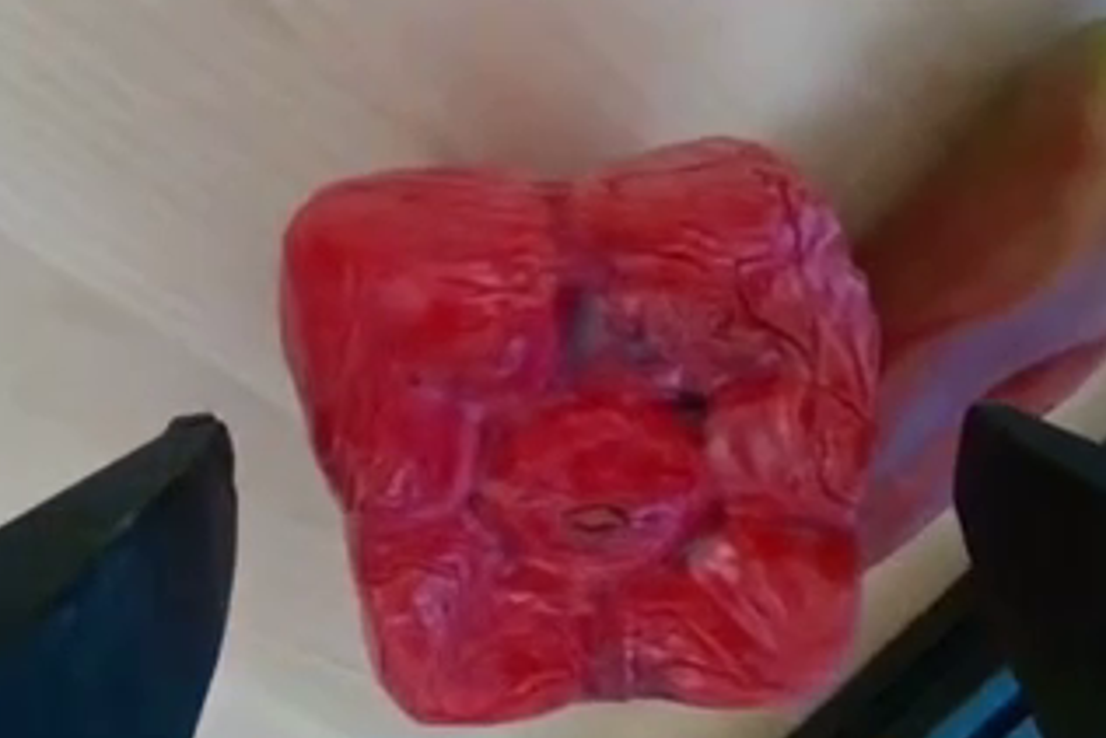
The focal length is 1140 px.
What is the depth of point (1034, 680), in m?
0.09
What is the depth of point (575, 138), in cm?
16.4
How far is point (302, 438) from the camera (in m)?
0.18
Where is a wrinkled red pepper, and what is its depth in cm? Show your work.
Position in the image: (582, 348)
Opposite edges: (325, 464), (868, 408)
Apparent size = sqrt((868 - 325)**2 + (464 - 408)**2) = 546 px
True size ~ 5.1 cm
Distance = focal length * true size / apparent size = 1140 * 5.1 / 546 = 10.6 cm
